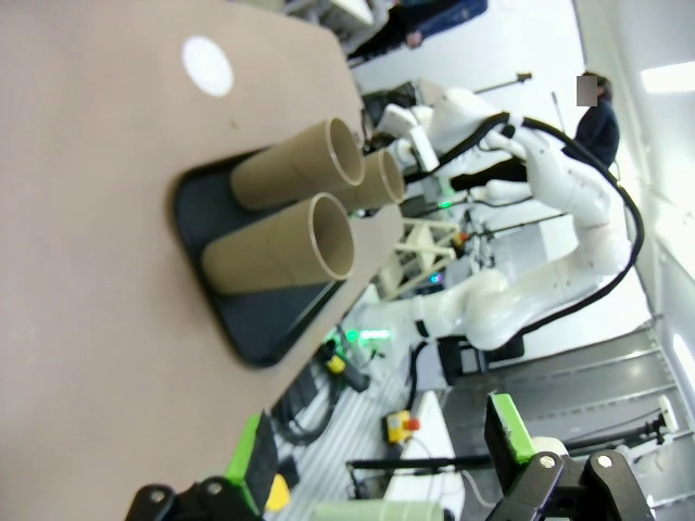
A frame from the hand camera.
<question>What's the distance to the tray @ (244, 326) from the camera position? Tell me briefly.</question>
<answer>In this image, the depth of the tray @ (244, 326) is roughly 0.473 m.</answer>
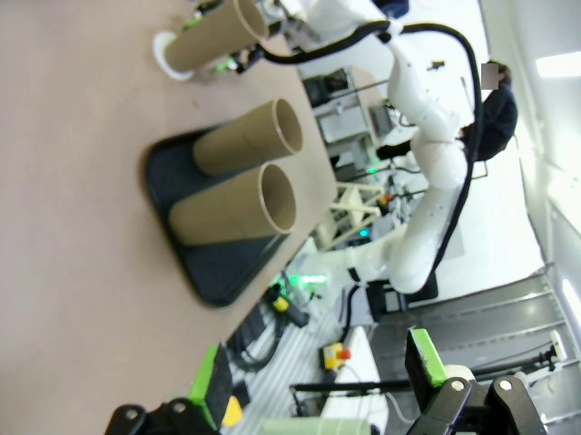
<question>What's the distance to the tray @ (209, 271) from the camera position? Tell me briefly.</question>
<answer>In this image, the depth of the tray @ (209, 271) is roughly 0.484 m.</answer>
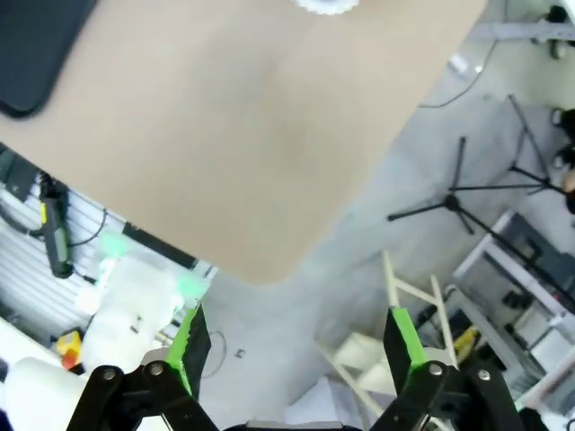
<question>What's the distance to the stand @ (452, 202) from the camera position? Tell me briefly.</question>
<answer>In this image, the depth of the stand @ (452, 202) is roughly 1.372 m.</answer>
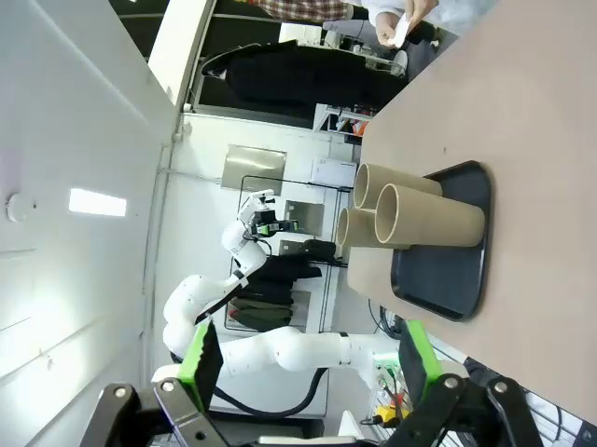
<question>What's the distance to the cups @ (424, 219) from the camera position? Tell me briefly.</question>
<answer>In this image, the depth of the cups @ (424, 219) is roughly 0.443 m.</answer>
